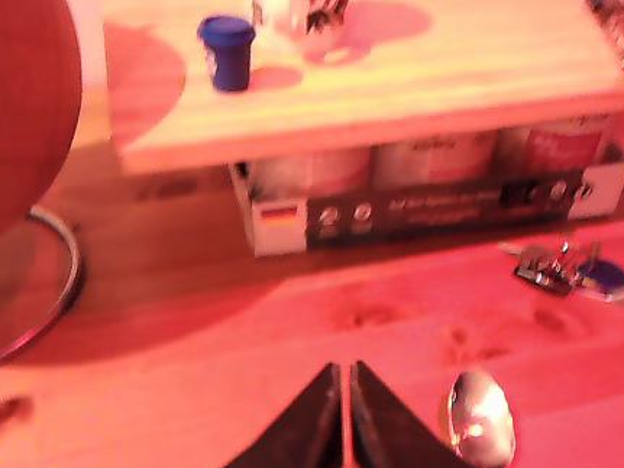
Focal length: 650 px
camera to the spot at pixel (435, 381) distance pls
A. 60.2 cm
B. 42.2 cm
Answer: B.
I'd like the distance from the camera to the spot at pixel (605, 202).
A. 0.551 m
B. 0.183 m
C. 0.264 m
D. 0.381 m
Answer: A.
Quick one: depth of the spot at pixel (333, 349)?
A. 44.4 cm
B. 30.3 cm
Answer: A.
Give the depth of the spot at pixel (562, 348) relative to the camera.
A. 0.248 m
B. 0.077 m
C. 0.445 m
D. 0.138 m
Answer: C.
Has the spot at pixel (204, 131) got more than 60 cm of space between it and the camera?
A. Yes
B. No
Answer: B.
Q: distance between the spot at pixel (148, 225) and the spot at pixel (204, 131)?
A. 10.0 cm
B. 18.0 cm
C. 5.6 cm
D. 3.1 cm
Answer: B.
